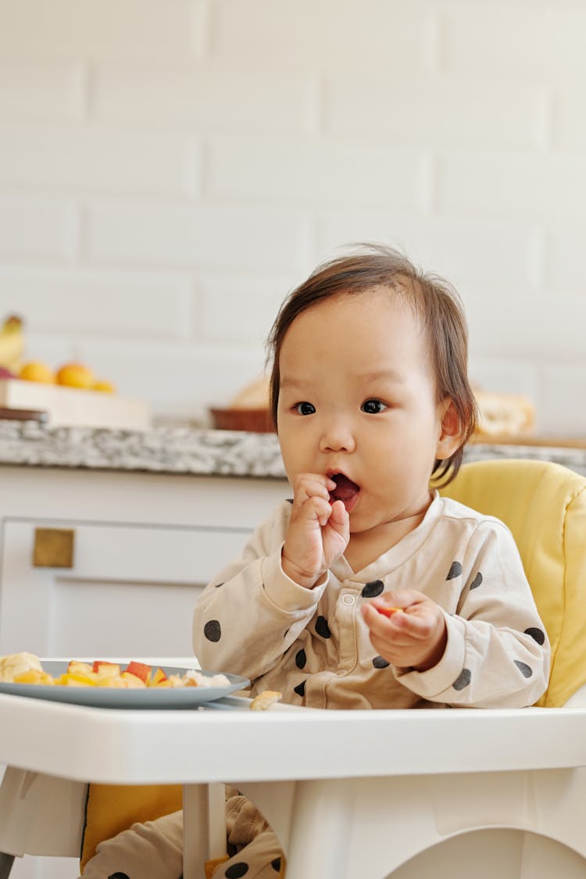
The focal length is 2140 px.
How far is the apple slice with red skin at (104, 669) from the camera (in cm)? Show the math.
Edge pixels: (91, 669), (121, 671)
Physical size ≈ 2.1 cm
Apparent size = sqrt((121 - 91)^2 + (671 - 669)^2) = 30 px
Depth = focal length * physical size / apparent size = 2140 * 2.1 / 30 = 149.8 cm
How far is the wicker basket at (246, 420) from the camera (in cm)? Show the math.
Edge pixels: (210, 419), (272, 421)
Physical size ≈ 6.7 cm
Apparent size = sqrt((272 - 210)^2 + (421 - 419)^2) = 62 px
Depth = focal length * physical size / apparent size = 2140 * 6.7 / 62 = 231.3 cm
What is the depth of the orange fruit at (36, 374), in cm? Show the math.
Edge pixels: (19, 370), (55, 376)
Physical size ≈ 3.9 cm
Apparent size = sqrt((55 - 19)^2 + (376 - 370)^2) = 36 px
Depth = focal length * physical size / apparent size = 2140 * 3.9 / 36 = 231.8 cm
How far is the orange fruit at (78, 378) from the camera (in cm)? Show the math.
Edge pixels: (56, 372), (96, 379)
Physical size ≈ 4.4 cm
Apparent size = sqrt((96 - 56)^2 + (379 - 372)^2) = 41 px
Depth = focal length * physical size / apparent size = 2140 * 4.4 / 41 = 229.7 cm
